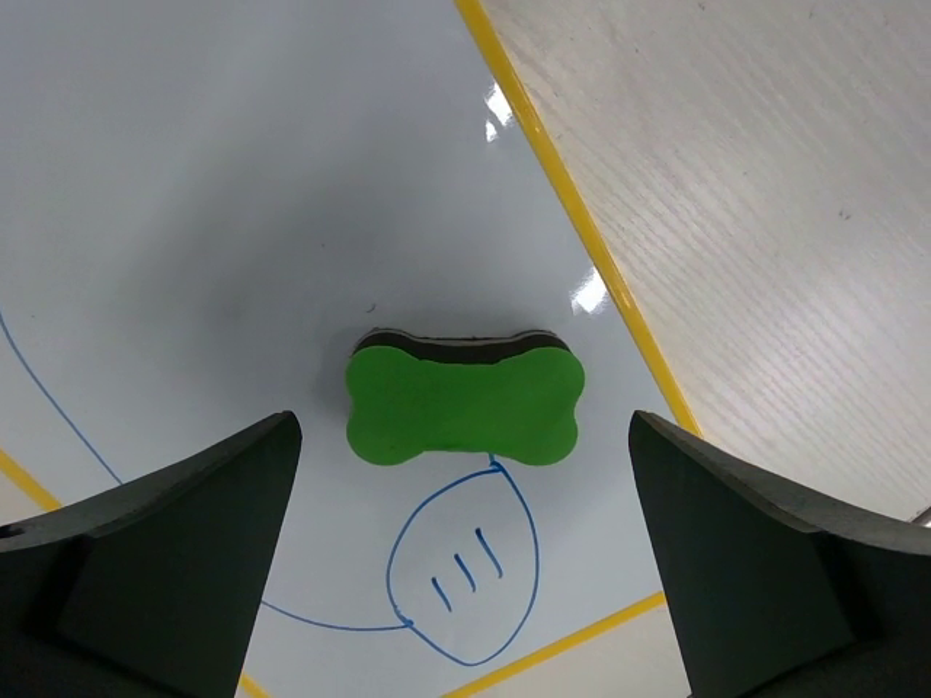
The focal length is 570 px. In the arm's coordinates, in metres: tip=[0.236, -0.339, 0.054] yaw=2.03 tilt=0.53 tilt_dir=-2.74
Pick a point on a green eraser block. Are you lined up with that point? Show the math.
Green eraser block: at (473, 396)
Going straight down, the gripper lands at: (460, 383)
Gap right in the image ≈ 0.004 m
Gap up in the image ≈ -0.004 m
Image right, in the arm's axes = (cos(yaw), sin(yaw)) = (cos(2.03), sin(2.03)) = (-0.443, 0.896)
Image up, in the arm's axes = (-sin(yaw), cos(yaw)) = (-0.896, -0.443)
Move = gap right * image right + gap up * image up = 0.004 * (-0.443, 0.896) + (-0.004) * (-0.896, -0.443) = (0.002, 0.005) m
Goal = tip + move = (0.236, -0.339) + (0.002, 0.005) = (0.238, -0.334) m
Length of the move = sqrt(0.002^2 + 0.005^2) = 0.005 m
Lined up (within 0.02 m)? 0.005 < 0.02, so yes
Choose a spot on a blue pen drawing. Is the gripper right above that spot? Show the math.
Blue pen drawing: at (467, 582)
Going straight down, the gripper lands at: (460, 383)
Gap right in the image ≈ 0.002 m
Gap up in the image ≈ -0.093 m
Image right, in the arm's axes = (cos(yaw), sin(yaw)) = (cos(2.03), sin(2.03)) = (-0.443, 0.896)
Image up, in the arm's axes = (-sin(yaw), cos(yaw)) = (-0.896, -0.443)
Move = gap right * image right + gap up * image up = 0.002 * (-0.443, 0.896) + (-0.093) * (-0.896, -0.443) = (0.082, 0.043) m
Goal = tip + move = (0.236, -0.339) + (0.082, 0.043) = (0.318, -0.296) m
Length of the move = sqrt(0.082^2 + 0.043^2) = 0.093 m
Lined up (within 0.02 m)? 0.093 >= 0.02, so no
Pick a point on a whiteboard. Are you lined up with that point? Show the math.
Whiteboard: at (248, 182)
Going straight down, the gripper lands at: (460, 383)
Gap right in the image ≈ -0.061 m
Gap up in the image ≈ 0.059 m
Image right, in the arm's axes = (cos(yaw), sin(yaw)) = (cos(2.03), sin(2.03)) = (-0.443, 0.896)
Image up, in the arm's axes = (-sin(yaw), cos(yaw)) = (-0.896, -0.443)
Move = gap right * image right + gap up * image up = -0.061 * (-0.443, 0.896) + 0.059 * (-0.896, -0.443) = (-0.026, -0.081) m
Goal = tip + move = (0.236, -0.339) + (-0.026, -0.081) = (0.210, -0.420) m
Length of the move = sqrt((-0.026)^2 + (-0.081)^2) = 0.085 m
Lined up (within 0.02 m)? 0.085 >= 0.02, so no
